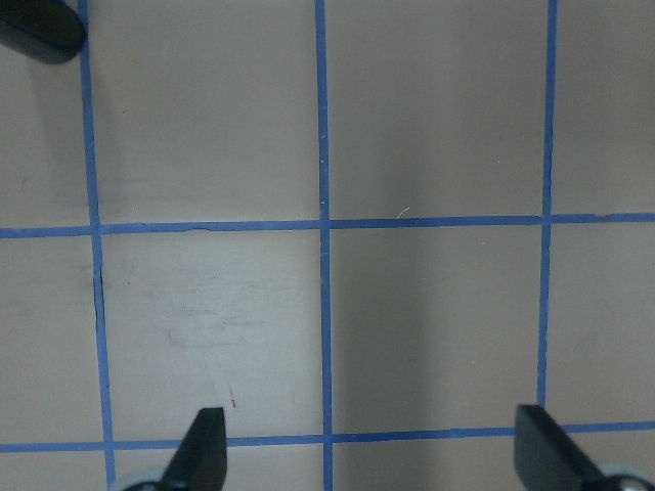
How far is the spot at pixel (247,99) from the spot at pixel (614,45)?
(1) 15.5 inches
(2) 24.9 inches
(1)
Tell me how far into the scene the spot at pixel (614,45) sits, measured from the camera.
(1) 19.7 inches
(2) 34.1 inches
(1)
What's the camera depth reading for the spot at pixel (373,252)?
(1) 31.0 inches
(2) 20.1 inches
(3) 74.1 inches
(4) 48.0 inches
(2)
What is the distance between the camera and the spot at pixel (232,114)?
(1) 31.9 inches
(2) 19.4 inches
(2)
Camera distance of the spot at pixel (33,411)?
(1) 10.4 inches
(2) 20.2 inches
(2)
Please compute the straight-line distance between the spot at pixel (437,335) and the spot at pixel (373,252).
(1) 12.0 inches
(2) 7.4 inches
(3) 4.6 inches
(3)
